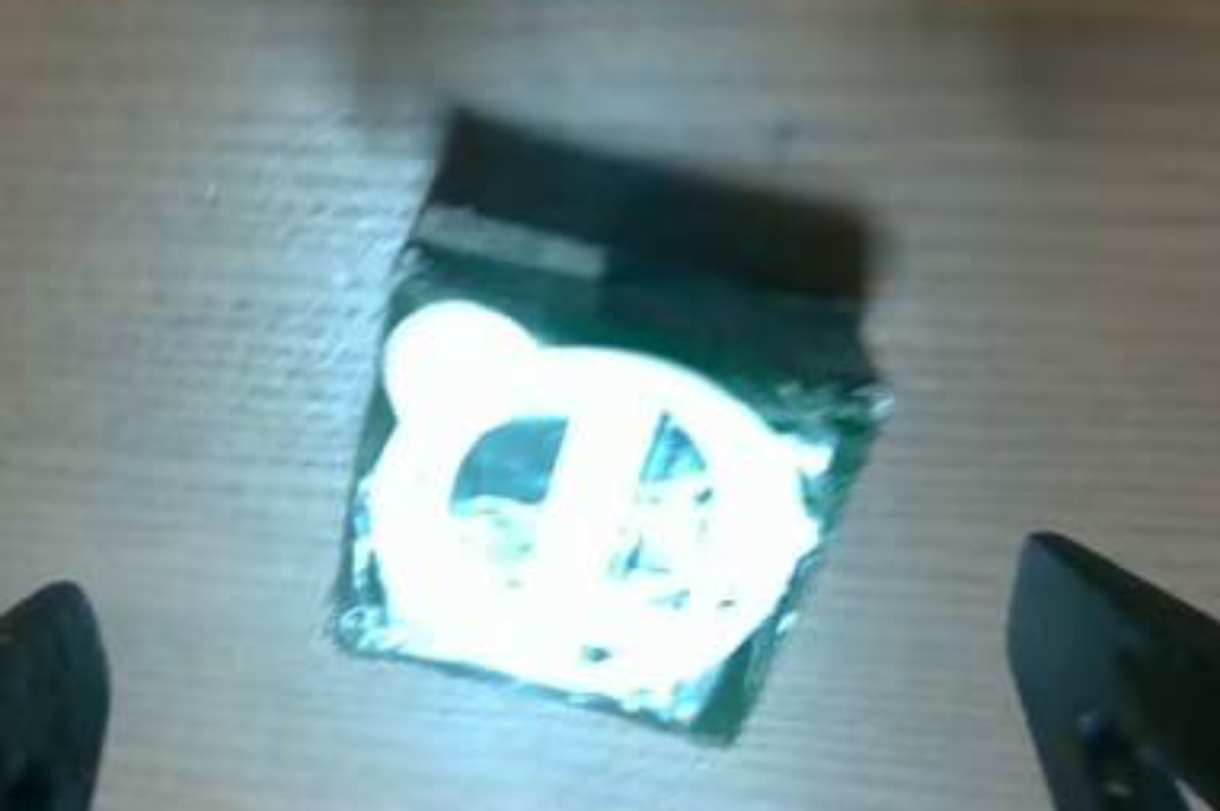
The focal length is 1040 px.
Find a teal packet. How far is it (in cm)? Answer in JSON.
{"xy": [633, 403], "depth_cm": 12.5}
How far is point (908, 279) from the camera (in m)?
0.144
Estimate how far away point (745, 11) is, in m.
0.130
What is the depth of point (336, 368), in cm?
15.8
